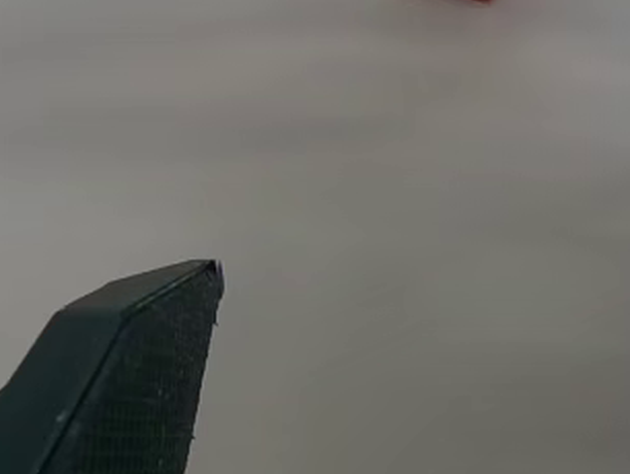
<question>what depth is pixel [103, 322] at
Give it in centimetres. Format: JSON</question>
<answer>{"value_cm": 8}</answer>
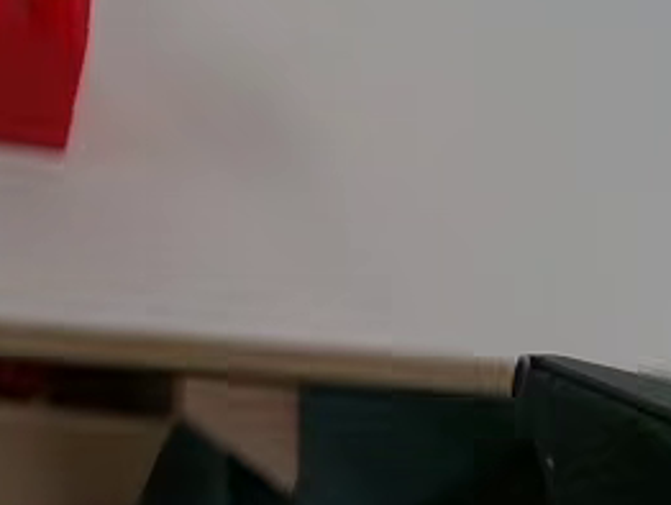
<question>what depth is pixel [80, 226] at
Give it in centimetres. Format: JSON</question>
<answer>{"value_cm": 22}</answer>
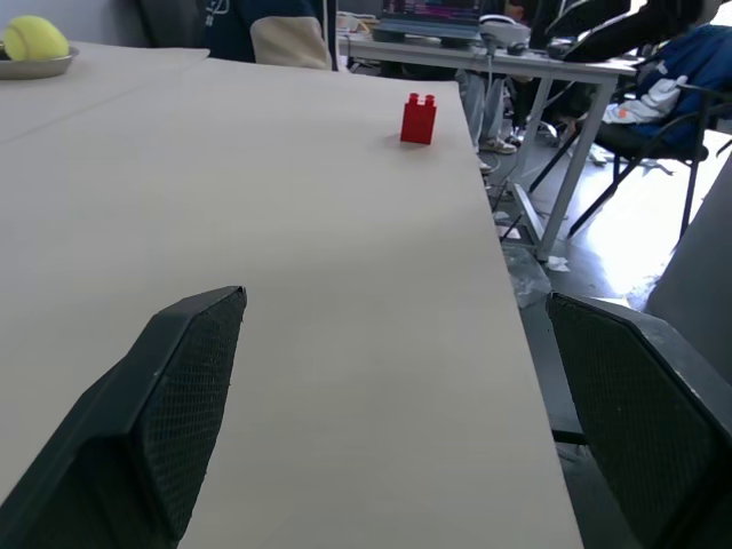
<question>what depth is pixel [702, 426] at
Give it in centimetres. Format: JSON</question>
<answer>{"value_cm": 6}</answer>
